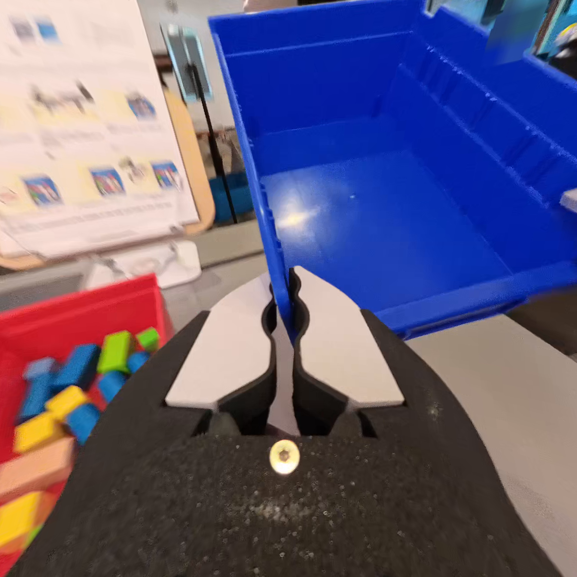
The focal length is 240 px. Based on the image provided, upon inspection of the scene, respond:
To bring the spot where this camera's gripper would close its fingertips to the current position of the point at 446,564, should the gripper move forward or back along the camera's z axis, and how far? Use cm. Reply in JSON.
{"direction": "back", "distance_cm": 10.6}

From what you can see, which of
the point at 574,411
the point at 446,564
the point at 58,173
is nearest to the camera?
the point at 446,564

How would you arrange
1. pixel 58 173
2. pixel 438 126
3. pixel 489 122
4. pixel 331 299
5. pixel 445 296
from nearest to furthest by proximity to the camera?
pixel 331 299 → pixel 445 296 → pixel 489 122 → pixel 438 126 → pixel 58 173

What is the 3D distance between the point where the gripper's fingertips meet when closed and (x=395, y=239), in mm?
136

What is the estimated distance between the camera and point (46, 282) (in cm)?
52.8

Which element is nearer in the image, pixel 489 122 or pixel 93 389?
pixel 489 122

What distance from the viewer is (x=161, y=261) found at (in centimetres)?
55.5

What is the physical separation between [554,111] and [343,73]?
0.193 metres

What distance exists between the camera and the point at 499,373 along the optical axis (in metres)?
0.325

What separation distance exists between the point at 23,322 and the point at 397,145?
0.522 m

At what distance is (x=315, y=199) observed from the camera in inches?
9.81

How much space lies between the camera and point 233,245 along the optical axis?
60.6cm

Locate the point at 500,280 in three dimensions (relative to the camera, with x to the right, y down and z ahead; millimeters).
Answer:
(128, -5, 147)

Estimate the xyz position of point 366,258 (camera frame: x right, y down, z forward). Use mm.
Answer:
(70, -27, 218)

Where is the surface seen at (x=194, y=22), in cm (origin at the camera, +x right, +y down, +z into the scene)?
(-185.1, -521.6, 475.6)

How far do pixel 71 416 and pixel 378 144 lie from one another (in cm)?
47.4

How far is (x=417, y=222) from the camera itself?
234mm

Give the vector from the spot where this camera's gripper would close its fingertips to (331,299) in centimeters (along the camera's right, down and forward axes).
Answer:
(1.9, 1.4, -4.2)

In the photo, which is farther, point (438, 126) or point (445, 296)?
point (438, 126)

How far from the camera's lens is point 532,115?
17.1 cm

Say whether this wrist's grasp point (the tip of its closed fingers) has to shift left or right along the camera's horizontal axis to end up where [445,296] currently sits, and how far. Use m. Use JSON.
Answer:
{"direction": "right", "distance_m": 0.093}

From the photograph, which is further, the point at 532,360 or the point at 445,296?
the point at 532,360

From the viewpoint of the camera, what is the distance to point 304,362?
0.240 ft

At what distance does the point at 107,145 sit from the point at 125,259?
10.45 inches

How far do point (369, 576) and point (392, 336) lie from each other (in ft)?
0.193

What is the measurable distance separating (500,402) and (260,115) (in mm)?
448

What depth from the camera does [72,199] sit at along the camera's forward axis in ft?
1.218
